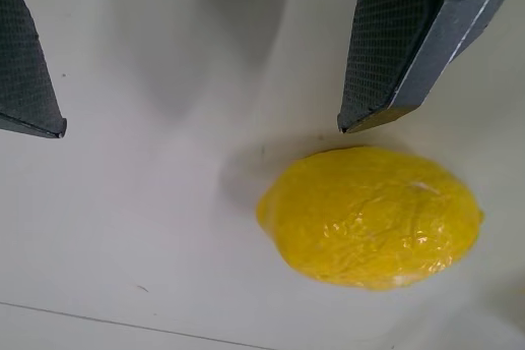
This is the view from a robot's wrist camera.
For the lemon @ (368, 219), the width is 51 millimetres.
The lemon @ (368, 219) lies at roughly 130 millimetres from the camera.
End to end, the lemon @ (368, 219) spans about 78 millimetres.
